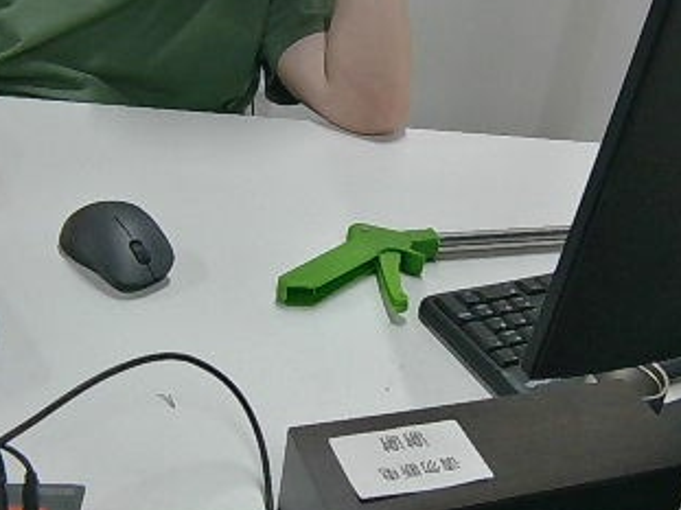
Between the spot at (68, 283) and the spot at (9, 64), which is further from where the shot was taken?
The farther one is the spot at (9, 64).
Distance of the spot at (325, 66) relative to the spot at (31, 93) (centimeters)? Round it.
approx 32 cm
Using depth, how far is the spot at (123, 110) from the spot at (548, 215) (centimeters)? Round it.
The distance is about 45 cm.
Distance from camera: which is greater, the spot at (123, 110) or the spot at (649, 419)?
The spot at (123, 110).
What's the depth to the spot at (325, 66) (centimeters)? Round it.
Close to 110 cm.
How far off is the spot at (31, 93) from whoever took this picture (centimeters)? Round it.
Maybe 110 cm.
